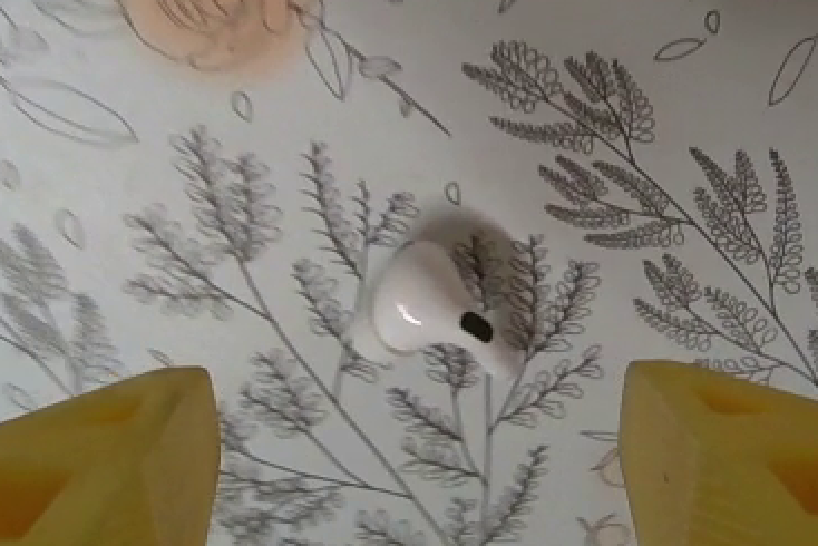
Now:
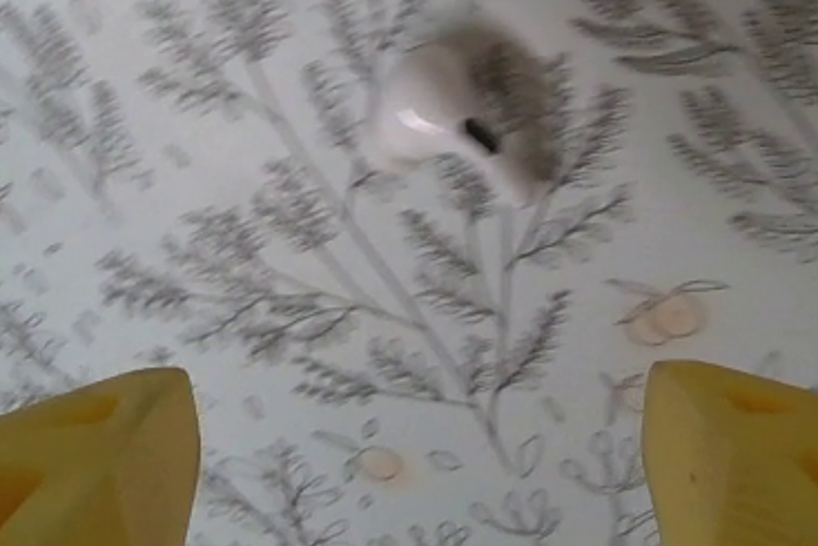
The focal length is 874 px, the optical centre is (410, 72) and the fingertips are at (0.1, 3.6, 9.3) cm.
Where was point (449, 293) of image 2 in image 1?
[433, 460]
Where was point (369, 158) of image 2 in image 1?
[355, 343]
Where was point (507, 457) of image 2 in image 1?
out of view
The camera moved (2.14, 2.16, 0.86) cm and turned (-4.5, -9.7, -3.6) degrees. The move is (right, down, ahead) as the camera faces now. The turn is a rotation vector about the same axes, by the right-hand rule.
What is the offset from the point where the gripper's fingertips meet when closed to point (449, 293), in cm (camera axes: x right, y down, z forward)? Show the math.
In image 1: (433, 460)
Lens distortion: small
Corrected for the turn = (433, 460) rotated by (4.5, 9.7, 3.6) degrees = (558, 391)
Shift in x = 558 - 449 = 109 px
Pixels from centre = 558 - 410 = 148 px
Depth = (focal length * move right - pixels from centre * move ahead) / shift = (874 * 2.14 - 148 * 0.86) / 109 = (1870.36 - 127.28) / 109 = 1743.08 / 109 = 16.0 cm
Right of the camera = (x - centre x) * depth / focal length = (449 - 410) * 16.0 / 874 = 0.7 cm
Down from the camera = (y - centre y) * depth / focal length = (293 - 72) * 16.0 / 874 = 4.0 cm
Offset = (right, down, depth) - fingertips = (0.7, 4.0, 16.0) - (0.1, 3.6, 9.3) = (0.6, 0.4, 6.7) cm
If I closed now, would that point be between the fingertips? no
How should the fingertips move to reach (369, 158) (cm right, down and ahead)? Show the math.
In image 1: (355, 343)
Lens distortion: small
Corrected for the turn = (355, 343) rotated by (4.5, 9.7, 3.6) degrees = (488, 271)
Shift in x = 488 - 369 = 119 px
Pixels from centre = 488 - 410 = 78 px
Depth = (focal length * move right - pixels from centre * move ahead) / shift = (874 * 2.14 - 78 * 0.86) / 119 = (1870.36 - 67.08) / 119 = 1803.28 / 119 = 15.2 cm
Right of the camera = (x - centre x) * depth / focal length = (369 - 410) * 15.2 / 874 = -0.7 cm
Down from the camera = (y - centre y) * depth / focal length = (158 - 72) * 15.2 / 874 = 1.5 cm
Offset = (right, down, depth) - fingertips = (-0.7, 1.5, 15.2) - (0.1, 3.6, 9.3) = (-0.8, -2.1, 5.9) cm
If I closed now, would that point be between the fingertips? no
